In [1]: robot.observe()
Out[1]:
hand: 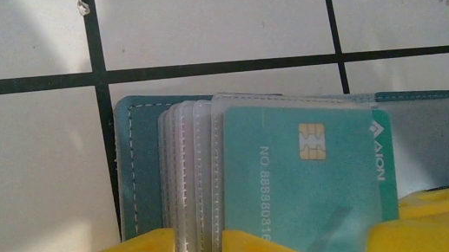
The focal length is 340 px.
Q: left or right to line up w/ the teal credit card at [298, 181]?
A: Right
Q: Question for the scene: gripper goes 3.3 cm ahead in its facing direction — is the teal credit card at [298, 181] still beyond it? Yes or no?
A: No
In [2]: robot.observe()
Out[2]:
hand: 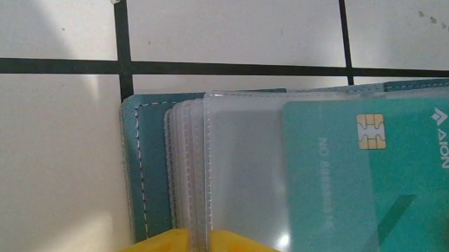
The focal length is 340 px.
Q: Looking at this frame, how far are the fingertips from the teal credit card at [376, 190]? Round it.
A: Roughly 6 cm
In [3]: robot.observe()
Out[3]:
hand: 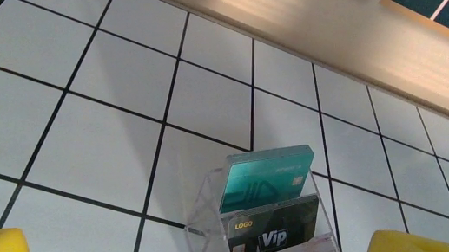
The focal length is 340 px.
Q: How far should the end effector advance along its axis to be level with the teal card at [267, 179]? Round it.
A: Roughly 16 cm
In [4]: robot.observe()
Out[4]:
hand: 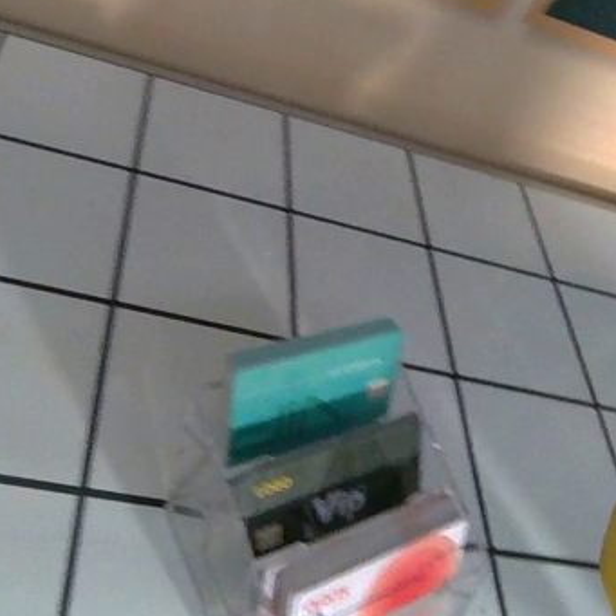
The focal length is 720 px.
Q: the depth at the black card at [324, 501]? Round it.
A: Roughly 28 cm
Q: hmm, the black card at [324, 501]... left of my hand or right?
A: Right
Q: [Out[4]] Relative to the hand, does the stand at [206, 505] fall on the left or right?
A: Left
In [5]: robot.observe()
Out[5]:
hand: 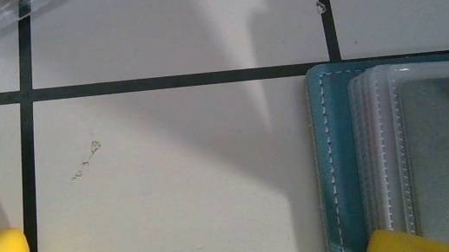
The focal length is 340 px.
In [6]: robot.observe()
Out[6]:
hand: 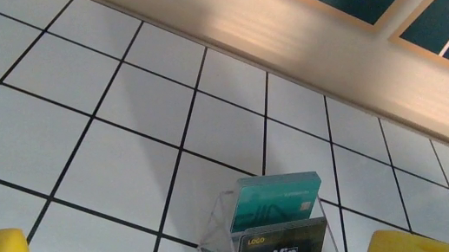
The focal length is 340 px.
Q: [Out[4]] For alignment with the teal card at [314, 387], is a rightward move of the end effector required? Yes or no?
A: Yes
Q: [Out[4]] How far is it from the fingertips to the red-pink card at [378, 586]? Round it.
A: Roughly 20 cm
